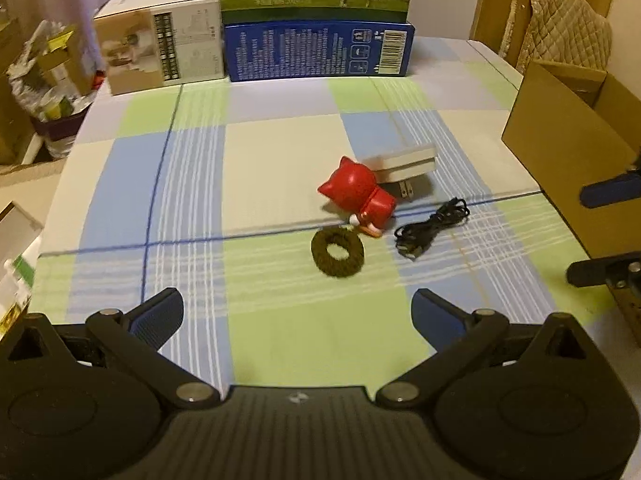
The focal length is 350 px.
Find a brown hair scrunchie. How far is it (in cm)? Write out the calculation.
Position in the image: (337, 268)
Edges: (311, 251), (364, 251)
Size in the image = 364 - 311 = 53 px
Physical size ~ 4.4 cm
Distance = focal length * physical size / size in the image = 350 * 4.4 / 53 = 29.1 cm
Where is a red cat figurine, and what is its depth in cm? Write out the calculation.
Position in the image: (350, 187)
Edges: (331, 174), (389, 217)
Size in the image = sqrt((389 - 331)**2 + (217 - 174)**2) = 72 px
Physical size ~ 6.3 cm
Distance = focal length * physical size / size in the image = 350 * 6.3 / 72 = 30.6 cm
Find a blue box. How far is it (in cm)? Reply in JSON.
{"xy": [277, 49], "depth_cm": 45.1}
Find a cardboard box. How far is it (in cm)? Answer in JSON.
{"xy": [160, 36], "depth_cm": 41.0}
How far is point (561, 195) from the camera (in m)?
0.320
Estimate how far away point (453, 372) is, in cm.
6.4
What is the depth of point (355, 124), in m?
0.416
